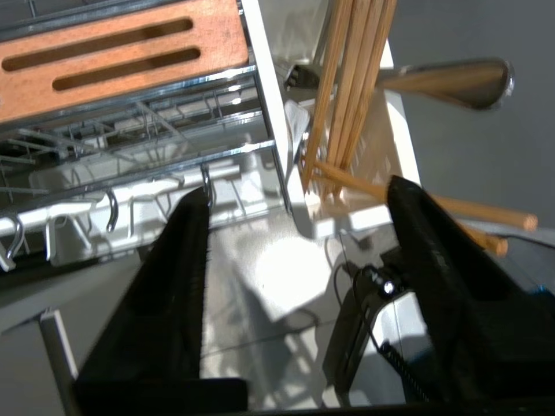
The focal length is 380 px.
Find the distance between the fork at (447, 81) and the camera. Answer in cm. Roughly is fine. Don't use digits.
=> eighteen centimetres
distance camera pixel (128, 91)
Answer in cm. Roughly is fine. Don't use digits.
=> twenty-one centimetres
please estimate depth for pixel (172, 82)
Answer in cm. Roughly is fine. Don't use digits.
=> twenty-one centimetres
Give the depth of pixel (23, 52) relative to the camera. Answer in cm. Roughly is fine. Don't use digits.
=> twenty-one centimetres
